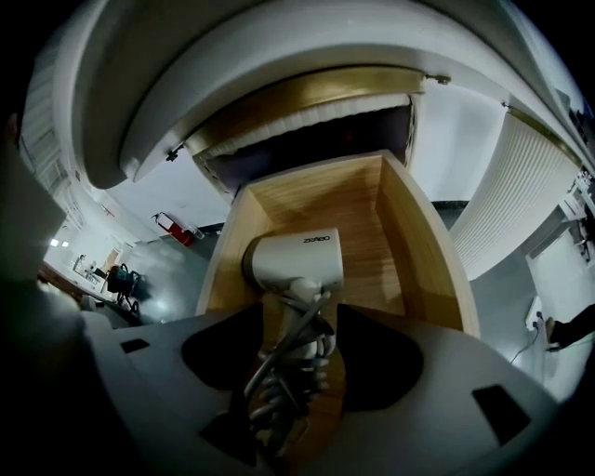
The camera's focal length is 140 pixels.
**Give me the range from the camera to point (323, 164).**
15.9 cm

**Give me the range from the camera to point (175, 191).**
86.8 cm

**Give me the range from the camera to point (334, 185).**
17.6 cm

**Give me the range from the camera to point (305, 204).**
20.3 cm

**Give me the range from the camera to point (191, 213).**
106.0 cm

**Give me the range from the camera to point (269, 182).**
18.3 cm

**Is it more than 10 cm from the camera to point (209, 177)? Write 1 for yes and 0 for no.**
1

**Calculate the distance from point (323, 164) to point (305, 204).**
6.5 cm

